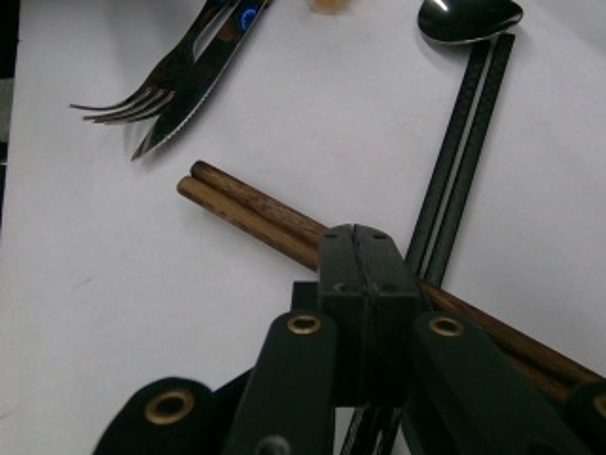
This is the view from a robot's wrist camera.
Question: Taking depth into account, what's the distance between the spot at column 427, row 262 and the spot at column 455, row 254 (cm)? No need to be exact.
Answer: 1cm

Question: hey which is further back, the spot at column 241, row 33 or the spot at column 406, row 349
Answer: the spot at column 241, row 33

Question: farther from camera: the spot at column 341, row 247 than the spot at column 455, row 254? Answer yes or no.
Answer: no

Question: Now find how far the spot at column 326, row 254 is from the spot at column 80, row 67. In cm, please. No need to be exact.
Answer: 19cm

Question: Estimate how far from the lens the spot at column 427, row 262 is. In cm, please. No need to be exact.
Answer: 12cm

